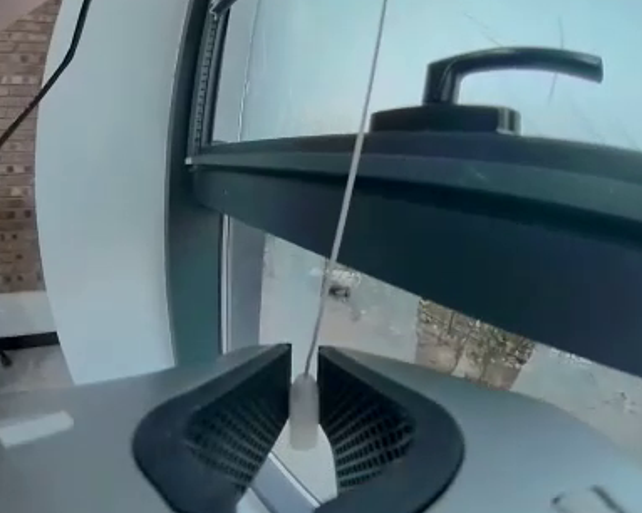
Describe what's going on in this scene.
A gripper with two dark, ridged fingers is holding the pale end piece of a thin cord. Behind it is a dark-framed window with a black handle, and the ground outside shows through the lower glass. A pale wall surface and some brickwork are on the left.
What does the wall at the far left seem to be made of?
It seems to be made of brick.
Say how far the spot located at [507, 59] is from point [210, 5]. (Unit: cm) Format: JSON
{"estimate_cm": 49.4}
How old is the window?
Can't tell from the photo.
